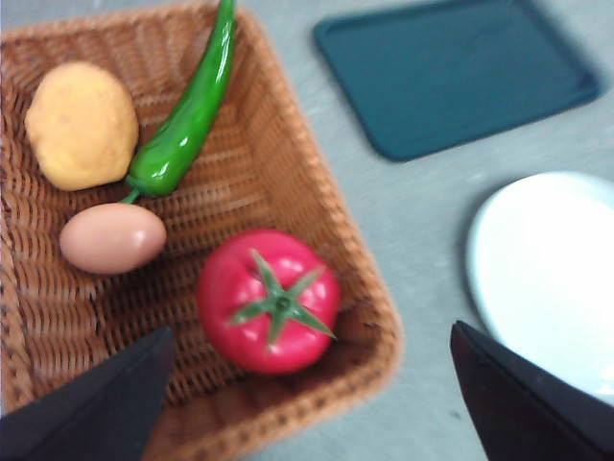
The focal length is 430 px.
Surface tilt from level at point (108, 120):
38 degrees
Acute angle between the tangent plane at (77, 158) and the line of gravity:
52 degrees
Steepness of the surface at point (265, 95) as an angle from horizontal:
70 degrees
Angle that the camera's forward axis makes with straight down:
25 degrees
